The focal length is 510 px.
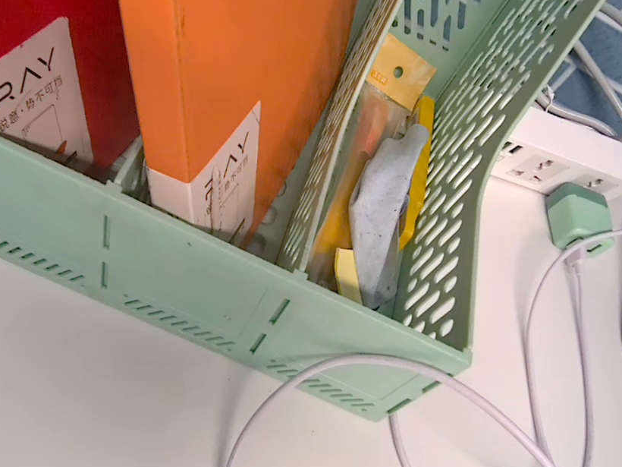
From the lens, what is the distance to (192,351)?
265 mm

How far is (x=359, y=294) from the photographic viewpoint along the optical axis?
30.0cm

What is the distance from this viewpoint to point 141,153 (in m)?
0.21

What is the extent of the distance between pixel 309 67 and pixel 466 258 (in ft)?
0.43

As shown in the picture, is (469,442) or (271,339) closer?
(271,339)

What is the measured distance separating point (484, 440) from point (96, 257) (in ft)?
0.79

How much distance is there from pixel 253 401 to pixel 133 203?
0.400ft

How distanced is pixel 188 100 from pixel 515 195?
0.33 m

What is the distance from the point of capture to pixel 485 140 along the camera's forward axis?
29.5cm

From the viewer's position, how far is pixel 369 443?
27.5 cm

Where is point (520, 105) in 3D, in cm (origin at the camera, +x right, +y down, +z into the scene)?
(10.7, -6.0, 26.9)

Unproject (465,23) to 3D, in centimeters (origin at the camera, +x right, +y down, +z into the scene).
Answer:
(11.0, -14.0, 37.9)

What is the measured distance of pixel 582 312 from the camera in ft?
1.27

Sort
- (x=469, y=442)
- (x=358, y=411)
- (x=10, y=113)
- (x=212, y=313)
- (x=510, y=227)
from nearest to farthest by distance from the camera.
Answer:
(x=10, y=113) → (x=212, y=313) → (x=358, y=411) → (x=469, y=442) → (x=510, y=227)

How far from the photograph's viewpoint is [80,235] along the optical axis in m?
0.22

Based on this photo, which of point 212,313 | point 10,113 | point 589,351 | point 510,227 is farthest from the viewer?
point 510,227

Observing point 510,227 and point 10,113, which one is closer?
point 10,113

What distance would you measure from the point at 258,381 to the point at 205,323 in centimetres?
4.6

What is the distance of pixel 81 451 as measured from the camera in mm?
223

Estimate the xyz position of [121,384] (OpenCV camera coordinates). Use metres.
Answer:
(-0.094, 0.070, 0.244)

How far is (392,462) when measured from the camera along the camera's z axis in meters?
0.28

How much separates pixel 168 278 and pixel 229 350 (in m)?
0.06

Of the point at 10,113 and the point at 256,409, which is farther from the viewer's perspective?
the point at 256,409
